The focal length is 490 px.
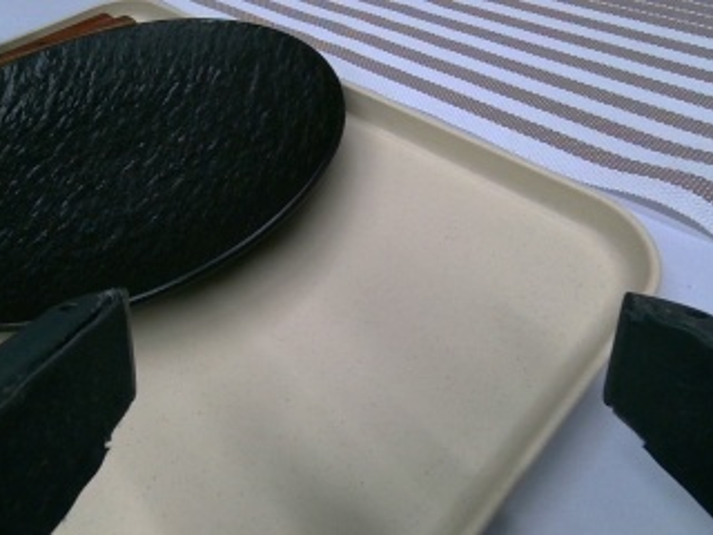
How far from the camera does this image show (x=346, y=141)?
226 millimetres

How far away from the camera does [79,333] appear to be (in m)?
0.07

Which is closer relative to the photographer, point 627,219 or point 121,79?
point 627,219

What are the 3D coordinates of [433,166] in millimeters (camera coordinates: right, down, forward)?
(33, -43, 211)

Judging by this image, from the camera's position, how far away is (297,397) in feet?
0.48

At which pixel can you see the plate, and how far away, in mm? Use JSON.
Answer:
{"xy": [81, 168], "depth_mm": 209}

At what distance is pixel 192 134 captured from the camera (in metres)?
0.22

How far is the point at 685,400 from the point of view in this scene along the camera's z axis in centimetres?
7.6

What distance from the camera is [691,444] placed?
0.247 ft

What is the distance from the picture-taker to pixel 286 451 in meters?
0.14

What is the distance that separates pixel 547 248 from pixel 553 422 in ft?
0.22

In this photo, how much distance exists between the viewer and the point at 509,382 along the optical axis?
148 millimetres

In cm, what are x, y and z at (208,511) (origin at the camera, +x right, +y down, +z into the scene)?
(-4.0, 6.6, 12.8)

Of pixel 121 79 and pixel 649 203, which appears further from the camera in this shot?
pixel 121 79

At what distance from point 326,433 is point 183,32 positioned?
23.4cm

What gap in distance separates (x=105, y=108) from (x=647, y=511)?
26.8cm

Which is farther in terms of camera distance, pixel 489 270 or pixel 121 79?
pixel 121 79

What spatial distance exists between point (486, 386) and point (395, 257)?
57mm
